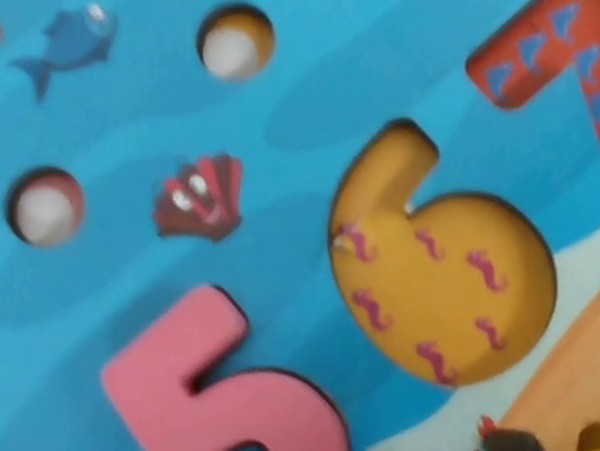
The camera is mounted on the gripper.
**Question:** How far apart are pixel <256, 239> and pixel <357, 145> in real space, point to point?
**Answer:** About 0.021 metres

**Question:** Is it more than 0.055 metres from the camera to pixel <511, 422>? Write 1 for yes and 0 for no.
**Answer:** 1

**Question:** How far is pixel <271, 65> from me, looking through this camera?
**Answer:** About 0.146 metres

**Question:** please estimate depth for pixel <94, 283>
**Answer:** About 0.143 metres

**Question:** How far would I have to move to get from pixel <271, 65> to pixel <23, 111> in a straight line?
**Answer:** About 0.039 metres

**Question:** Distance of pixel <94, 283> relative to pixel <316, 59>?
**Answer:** About 0.048 metres

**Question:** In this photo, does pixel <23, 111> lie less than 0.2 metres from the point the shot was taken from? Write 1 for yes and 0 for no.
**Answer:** 1

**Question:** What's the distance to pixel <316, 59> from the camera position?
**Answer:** About 0.145 metres

